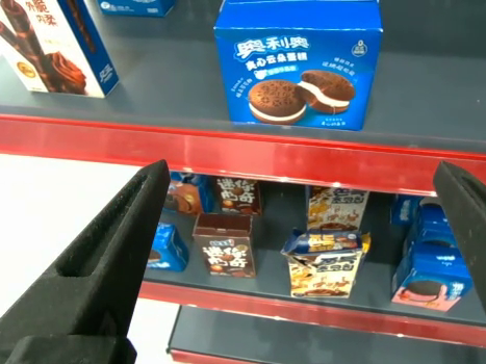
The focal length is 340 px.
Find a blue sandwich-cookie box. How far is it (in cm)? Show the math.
Location: (298, 62)
Edges: (220, 65), (377, 65)
Size in pixels = 377 - 220 = 157 px
Actual size ≈ 10.5 cm
Distance from the camera = focal length * actual size / size in pixels = 340 * 10.5 / 157 = 22.7 cm
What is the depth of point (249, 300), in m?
0.615
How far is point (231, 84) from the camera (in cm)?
24.5
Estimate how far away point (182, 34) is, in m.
0.382
